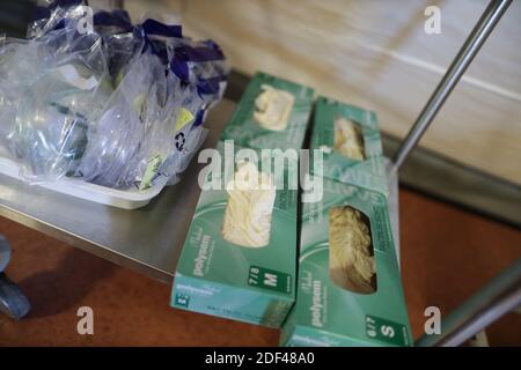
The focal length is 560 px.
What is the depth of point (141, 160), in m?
0.64
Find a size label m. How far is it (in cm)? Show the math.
Position in the image: (269, 279)
Endpoints: (248, 274), (291, 285)
Size in pixels = √((291 - 248)² + (285 - 274)²) = 44 px
Actual size ≈ 4.5 cm
Distance from the camera = focal length × actual size / size in pixels = 560 × 4.5 / 44 = 57.3 cm
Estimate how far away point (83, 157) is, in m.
0.62
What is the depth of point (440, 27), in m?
0.87
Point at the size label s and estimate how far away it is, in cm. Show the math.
Position in the image: (386, 331)
Endpoints: (366, 323), (408, 340)
Size in pixels = √((408 - 366)² + (340 - 323)²) = 45 px
Actual size ≈ 4.6 cm
Distance from the camera = focal length × actual size / size in pixels = 560 × 4.6 / 45 = 57.2 cm
